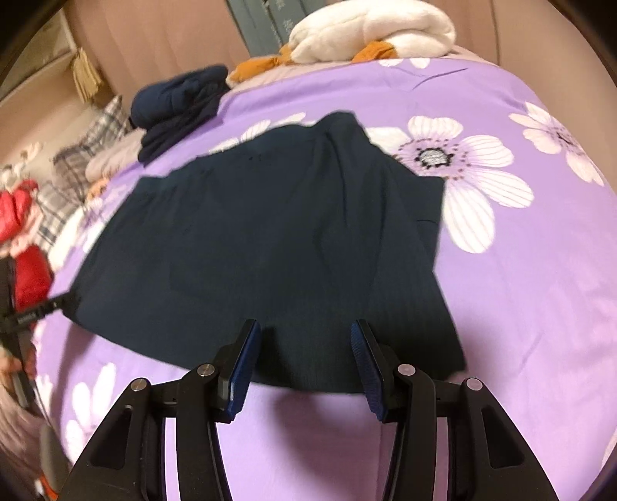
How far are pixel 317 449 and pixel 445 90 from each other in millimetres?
564

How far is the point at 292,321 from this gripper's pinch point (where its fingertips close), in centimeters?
1.8

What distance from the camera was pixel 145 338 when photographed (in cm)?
17.4

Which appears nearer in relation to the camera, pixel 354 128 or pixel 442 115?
pixel 354 128

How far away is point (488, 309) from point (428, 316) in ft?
0.16

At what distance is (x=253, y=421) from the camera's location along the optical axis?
0.411 feet

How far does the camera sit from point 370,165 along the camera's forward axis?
0.20 meters

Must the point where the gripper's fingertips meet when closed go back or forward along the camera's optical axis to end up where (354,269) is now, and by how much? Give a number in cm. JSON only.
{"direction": "forward", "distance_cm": 2.2}

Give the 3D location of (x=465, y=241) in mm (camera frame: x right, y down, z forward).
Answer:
(122, -18, 155)

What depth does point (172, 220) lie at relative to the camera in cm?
26.0

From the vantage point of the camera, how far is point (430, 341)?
0.12 metres

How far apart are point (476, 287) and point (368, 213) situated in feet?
0.32

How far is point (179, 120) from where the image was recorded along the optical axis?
18.78 inches

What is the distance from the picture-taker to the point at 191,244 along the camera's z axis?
21.5 cm

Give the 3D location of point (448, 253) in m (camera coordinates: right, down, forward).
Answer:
(0.104, -0.008, 0.154)

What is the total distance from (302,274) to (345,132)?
0.17m

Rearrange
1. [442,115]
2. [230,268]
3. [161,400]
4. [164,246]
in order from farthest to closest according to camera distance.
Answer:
[442,115], [164,246], [230,268], [161,400]

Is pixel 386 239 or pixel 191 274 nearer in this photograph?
pixel 386 239

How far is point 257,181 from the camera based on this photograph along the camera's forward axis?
0.784ft

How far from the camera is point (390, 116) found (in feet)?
1.00

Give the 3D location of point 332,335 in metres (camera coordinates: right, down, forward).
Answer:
(0.014, 0.041, 0.134)

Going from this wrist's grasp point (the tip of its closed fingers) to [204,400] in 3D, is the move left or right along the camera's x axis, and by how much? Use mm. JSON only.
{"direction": "left", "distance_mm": 33}

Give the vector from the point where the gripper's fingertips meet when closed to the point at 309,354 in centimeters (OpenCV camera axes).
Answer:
(0.0, 1.7, 0.3)

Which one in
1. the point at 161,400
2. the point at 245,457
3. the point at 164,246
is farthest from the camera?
the point at 164,246

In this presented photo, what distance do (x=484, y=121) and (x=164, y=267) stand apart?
0.48 meters

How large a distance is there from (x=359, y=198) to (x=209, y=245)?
137 mm

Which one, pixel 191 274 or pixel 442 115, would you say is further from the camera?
pixel 442 115
